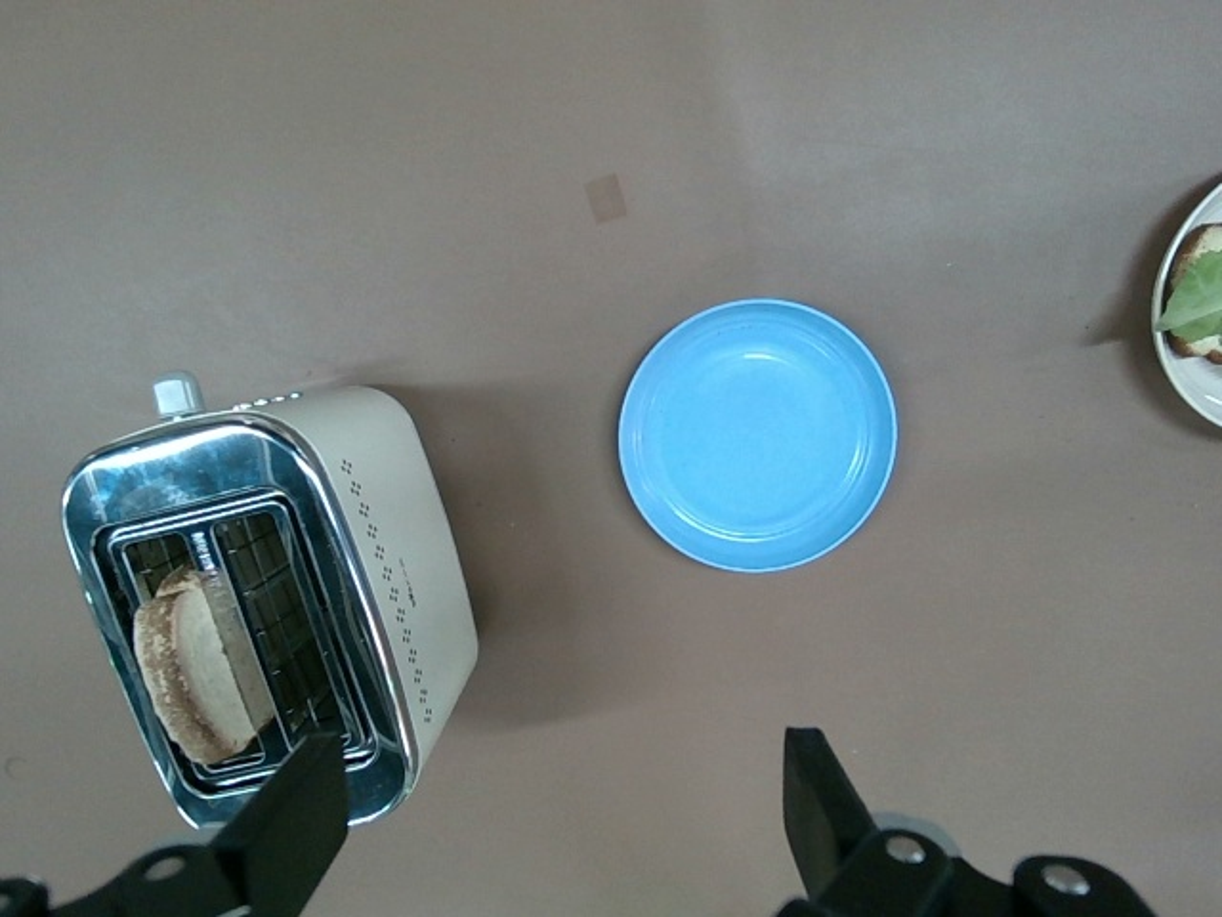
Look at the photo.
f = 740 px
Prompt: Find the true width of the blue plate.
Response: The blue plate: about 8 inches.

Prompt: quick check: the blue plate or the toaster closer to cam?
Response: Looks like the toaster.

